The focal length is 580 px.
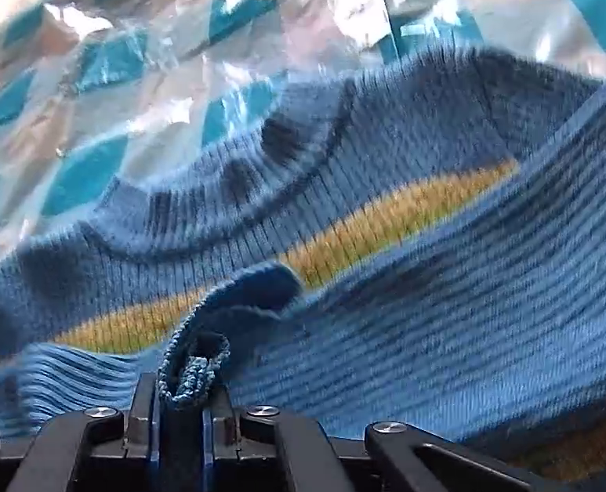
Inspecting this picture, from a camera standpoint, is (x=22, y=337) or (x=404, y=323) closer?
(x=404, y=323)

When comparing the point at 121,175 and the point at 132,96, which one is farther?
the point at 132,96

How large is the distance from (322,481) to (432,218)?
16.1cm

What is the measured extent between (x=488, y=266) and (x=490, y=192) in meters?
0.030

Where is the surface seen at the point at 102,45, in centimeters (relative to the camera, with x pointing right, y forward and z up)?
(-15.2, 41.8, 15.9)

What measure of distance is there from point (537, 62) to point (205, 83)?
20.2cm

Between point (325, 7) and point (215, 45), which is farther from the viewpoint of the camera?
point (215, 45)

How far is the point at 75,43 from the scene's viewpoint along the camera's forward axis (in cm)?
42.8

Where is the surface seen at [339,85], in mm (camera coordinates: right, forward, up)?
(18, 265, 74)

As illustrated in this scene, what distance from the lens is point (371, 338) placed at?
0.206m

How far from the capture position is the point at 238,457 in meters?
0.088

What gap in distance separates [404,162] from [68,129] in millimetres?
252

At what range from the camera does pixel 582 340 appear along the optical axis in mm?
166

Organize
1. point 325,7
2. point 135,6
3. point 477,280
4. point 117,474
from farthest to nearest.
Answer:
1. point 135,6
2. point 325,7
3. point 477,280
4. point 117,474

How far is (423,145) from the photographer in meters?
0.238

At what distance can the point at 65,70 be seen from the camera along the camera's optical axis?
1.357 ft

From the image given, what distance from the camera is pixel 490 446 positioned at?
0.162 m

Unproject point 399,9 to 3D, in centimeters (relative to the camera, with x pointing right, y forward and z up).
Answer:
(5.7, 30.0, 12.8)

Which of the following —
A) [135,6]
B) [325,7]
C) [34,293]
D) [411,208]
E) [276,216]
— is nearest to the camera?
[411,208]

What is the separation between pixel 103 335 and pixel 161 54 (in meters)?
0.217

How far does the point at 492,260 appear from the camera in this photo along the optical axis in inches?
7.96

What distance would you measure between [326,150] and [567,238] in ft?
0.367

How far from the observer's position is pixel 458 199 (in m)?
0.223
